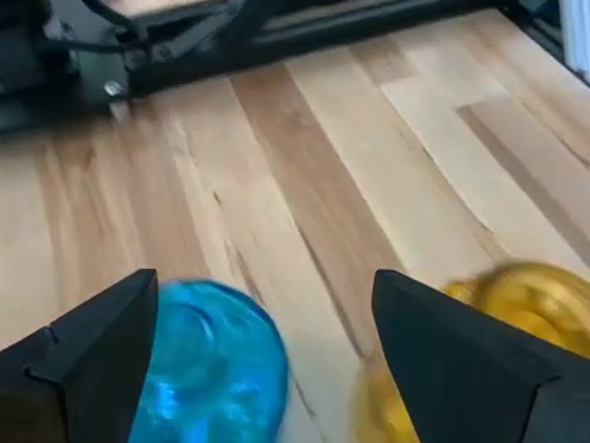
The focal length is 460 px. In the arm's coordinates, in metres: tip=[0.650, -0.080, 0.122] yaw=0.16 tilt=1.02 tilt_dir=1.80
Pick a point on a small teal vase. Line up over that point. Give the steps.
Small teal vase: at (215, 369)
Going straight down, the gripper lands at: (277, 345)
Gap right in the picture ≈ -0.018 m
Gap up in the picture ≈ -0.009 m
Picture right, in the arm's axes = (cos(yaw), sin(yaw)) = (cos(0.16), sin(0.16)) = (0.987, 0.159)
Picture up, in the arm's axes = (-sin(yaw), cos(yaw)) = (-0.159, 0.987)
Move = gap right × picture right + gap up × picture up = -0.018 × (0.987, 0.159) + (-0.009) × (-0.159, 0.987) = (-0.016, -0.012) m
New position = tip + move = (0.650, -0.080) + (-0.016, -0.012) = (0.634, -0.092) m
Distance to move = √((-0.016)² + (-0.012)²) = 0.02000 m
Lined up before moving (within 0.02 m)? 0.02000 ≥ 0.02, so no
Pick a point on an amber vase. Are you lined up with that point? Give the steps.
Amber vase: at (535, 312)
Going straight down, the gripper lands at: (277, 345)
Gap right in the picture ≈ 0.066 m
Gap up in the picture ≈ 0.000 m
Picture right, in the arm's axes = (cos(yaw), sin(yaw)) = (cos(0.16), sin(0.16)) = (0.987, 0.159)
Picture up, in the arm's axes = (-sin(yaw), cos(yaw)) = (-0.159, 0.987)
Move = gap right × picture right + gap up × picture up = 0.066 × (0.987, 0.159) + 0.000 × (-0.159, 0.987) = (0.065, 0.010) m
New position = tip + move = (0.650, -0.080) + (0.065, 0.010) = (0.715, -0.070) m
Distance to move = √(0.065² + 0.010²) = 0.066 m
Lined up (within 0.02 m)? 0.066 ≥ 0.02, so no
